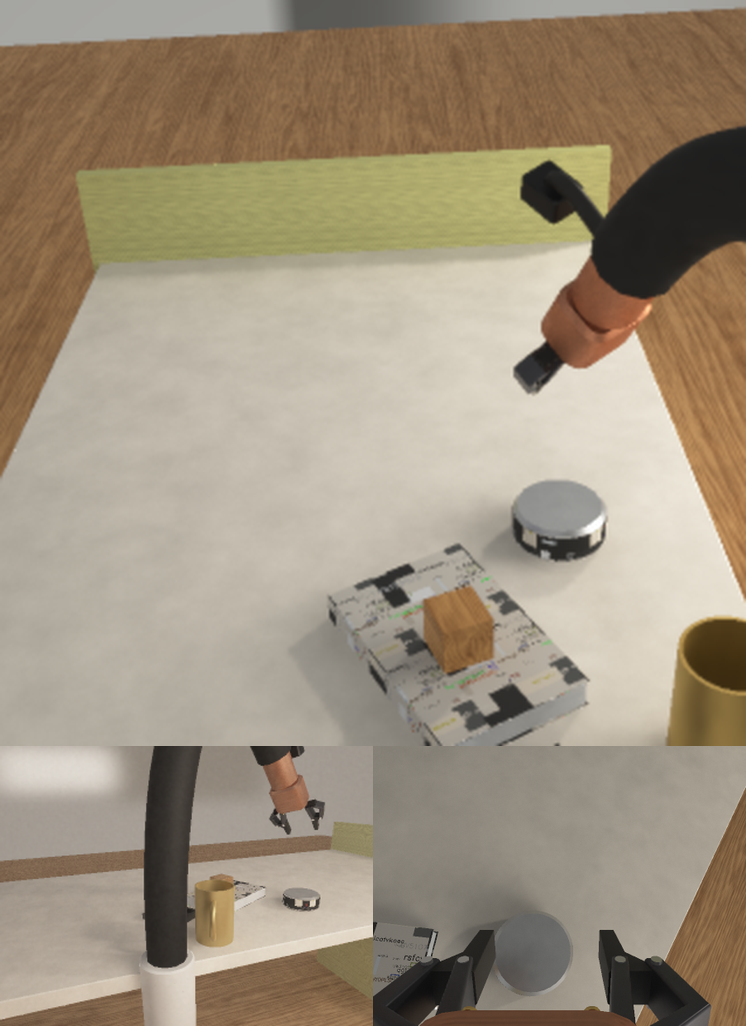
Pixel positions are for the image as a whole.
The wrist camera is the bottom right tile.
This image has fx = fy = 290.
- range the can at pixel (533,953) to the surface at (455,863): 5.5 in
- the can at pixel (533,953) camera range: 11.8 in
- camera depth of the surface at (413,920): 12.6 in
- the surface at (503,815) distance from lens: 14.6 in
- camera range to the surface at (600,794): 16.1 in
